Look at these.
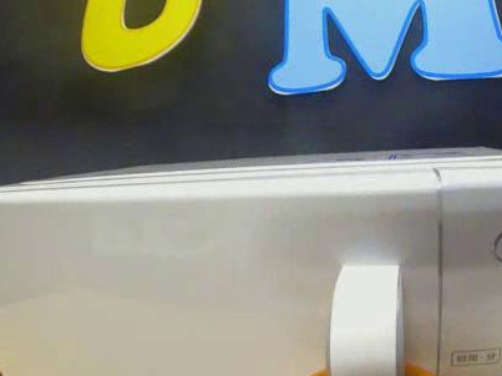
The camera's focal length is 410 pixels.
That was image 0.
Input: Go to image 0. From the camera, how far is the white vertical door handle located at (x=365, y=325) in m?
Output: 0.112
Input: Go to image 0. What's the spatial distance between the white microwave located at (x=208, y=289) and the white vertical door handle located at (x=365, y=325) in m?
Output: 0.068
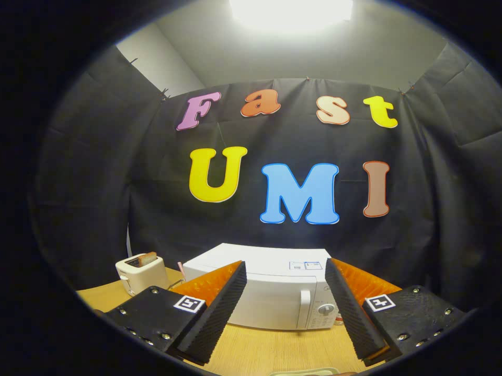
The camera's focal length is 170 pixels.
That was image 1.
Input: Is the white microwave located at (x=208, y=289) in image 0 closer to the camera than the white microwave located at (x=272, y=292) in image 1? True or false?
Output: True
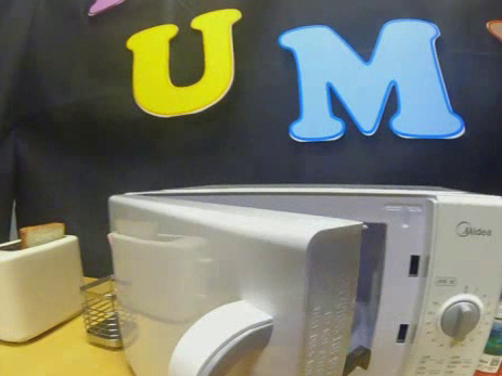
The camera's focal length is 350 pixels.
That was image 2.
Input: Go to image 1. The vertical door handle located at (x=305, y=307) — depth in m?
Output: 0.286
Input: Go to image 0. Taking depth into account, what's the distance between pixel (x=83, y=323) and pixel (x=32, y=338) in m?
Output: 0.060
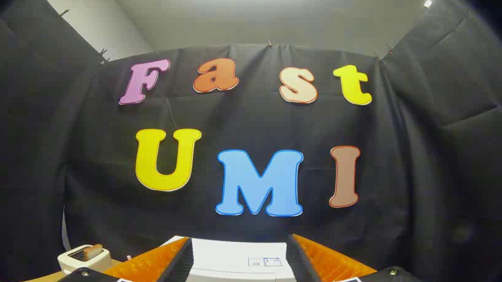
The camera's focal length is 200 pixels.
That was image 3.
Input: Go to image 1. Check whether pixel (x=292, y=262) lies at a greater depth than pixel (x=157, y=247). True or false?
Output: False
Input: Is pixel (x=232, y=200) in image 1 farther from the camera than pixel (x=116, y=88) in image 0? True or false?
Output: True
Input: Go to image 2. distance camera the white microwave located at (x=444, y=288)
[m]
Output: 0.260
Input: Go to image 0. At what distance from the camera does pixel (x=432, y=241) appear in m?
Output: 0.123
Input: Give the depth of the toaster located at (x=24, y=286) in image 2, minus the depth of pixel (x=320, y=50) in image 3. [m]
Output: -0.575
